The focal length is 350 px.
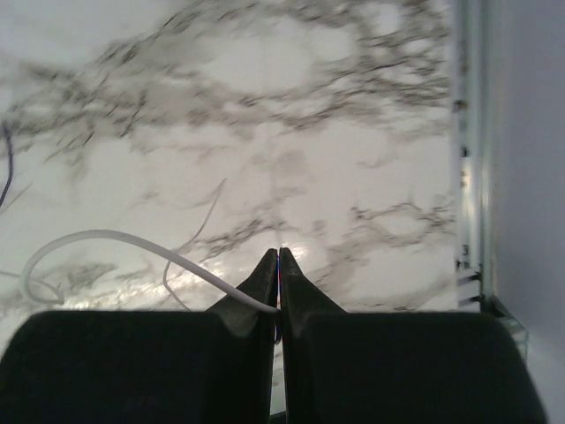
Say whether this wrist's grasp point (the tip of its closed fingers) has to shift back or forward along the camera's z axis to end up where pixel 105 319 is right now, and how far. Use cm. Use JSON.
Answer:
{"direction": "back", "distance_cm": 11.6}

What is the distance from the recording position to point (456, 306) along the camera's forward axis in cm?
36.1

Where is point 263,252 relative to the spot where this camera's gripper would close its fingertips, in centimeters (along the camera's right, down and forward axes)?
(-1.2, 1.5, 15.2)

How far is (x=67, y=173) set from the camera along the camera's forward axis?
0.252m

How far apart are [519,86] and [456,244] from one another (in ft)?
0.509

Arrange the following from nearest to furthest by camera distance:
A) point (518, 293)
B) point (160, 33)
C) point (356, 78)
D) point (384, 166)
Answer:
point (160, 33) < point (356, 78) < point (384, 166) < point (518, 293)

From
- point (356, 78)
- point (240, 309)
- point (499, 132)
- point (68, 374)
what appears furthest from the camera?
point (499, 132)

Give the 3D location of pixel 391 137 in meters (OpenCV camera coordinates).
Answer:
(0.088, -0.063, 0.284)

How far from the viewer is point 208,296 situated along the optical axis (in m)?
0.306

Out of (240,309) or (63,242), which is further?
(63,242)

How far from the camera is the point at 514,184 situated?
35.6 centimetres

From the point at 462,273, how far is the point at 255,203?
248mm

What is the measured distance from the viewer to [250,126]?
0.860 ft

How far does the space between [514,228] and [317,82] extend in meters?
0.279

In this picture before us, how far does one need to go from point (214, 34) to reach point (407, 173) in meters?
0.187

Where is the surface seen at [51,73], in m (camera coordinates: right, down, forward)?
(-0.155, -0.093, 0.228)

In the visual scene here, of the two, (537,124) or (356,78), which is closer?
(356,78)

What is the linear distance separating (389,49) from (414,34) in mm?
22

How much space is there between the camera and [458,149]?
318mm

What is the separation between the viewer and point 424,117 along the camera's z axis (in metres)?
0.283

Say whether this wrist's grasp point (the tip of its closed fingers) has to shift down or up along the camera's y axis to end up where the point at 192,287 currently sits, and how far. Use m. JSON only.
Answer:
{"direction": "down", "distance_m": 0.046}

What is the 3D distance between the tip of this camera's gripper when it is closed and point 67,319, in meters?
0.117

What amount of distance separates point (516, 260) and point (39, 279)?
0.471 meters

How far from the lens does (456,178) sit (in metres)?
0.321

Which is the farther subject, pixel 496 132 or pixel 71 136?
pixel 496 132

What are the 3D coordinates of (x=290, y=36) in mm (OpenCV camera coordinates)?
(5, -126, 245)

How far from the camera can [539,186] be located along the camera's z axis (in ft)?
1.071
